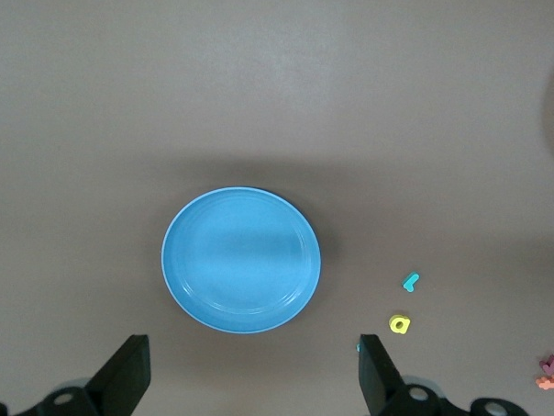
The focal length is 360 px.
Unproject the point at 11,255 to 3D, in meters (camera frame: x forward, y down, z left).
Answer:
(0.465, 0.063, 0.350)

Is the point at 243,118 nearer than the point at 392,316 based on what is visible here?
Yes

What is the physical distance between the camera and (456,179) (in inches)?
17.30

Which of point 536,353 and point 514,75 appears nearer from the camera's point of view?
point 514,75

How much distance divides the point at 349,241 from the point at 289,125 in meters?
0.17

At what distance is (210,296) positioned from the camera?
477mm

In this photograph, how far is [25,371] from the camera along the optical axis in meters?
0.52

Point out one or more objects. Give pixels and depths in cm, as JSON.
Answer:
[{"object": "blue plate", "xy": [242, 259], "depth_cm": 46.5}]

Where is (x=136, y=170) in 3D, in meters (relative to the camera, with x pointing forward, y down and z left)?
(0.435, -0.046, 0.173)

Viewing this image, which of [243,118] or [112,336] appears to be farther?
[112,336]

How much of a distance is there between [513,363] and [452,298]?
14.9 centimetres

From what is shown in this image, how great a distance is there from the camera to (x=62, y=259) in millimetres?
467

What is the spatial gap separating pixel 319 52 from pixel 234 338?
388mm

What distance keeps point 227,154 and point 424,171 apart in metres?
0.24

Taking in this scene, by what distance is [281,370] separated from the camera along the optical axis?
51.6 centimetres

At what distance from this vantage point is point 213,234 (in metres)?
0.46

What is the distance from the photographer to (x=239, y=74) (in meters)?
0.41

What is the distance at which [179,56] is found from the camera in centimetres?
39.9
